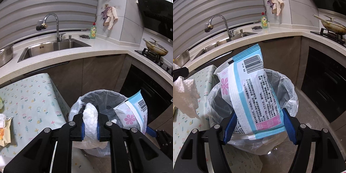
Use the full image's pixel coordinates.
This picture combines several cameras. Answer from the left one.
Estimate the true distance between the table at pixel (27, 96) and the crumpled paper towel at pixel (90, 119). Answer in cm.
About 32.4 cm
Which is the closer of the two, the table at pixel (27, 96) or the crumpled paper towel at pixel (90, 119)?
The crumpled paper towel
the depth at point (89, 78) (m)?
About 0.695 m
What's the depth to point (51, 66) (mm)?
About 434 mm
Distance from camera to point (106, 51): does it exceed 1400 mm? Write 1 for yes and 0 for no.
0
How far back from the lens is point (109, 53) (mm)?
About 604 mm
